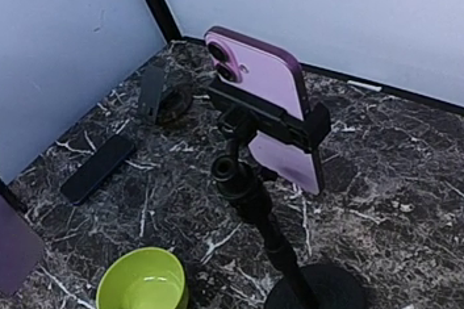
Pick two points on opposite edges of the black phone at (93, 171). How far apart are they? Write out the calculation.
True span ≈ 14.9 cm
Edges: (67, 198), (127, 138)
Span in pixels = √((127 - 67)² + (198 - 138)²) = 85 px
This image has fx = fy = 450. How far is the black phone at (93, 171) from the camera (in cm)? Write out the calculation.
Depth = focal length × true span / span in pixels = 450 × 14.9 / 85 = 78.9 cm
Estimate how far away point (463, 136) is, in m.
0.530
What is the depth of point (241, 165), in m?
0.287
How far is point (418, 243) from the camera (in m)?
0.453
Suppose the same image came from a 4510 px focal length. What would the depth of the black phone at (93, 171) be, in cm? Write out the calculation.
Depth = focal length × true span / span in pixels = 4510 × 14.9 / 85 = 790.6 cm
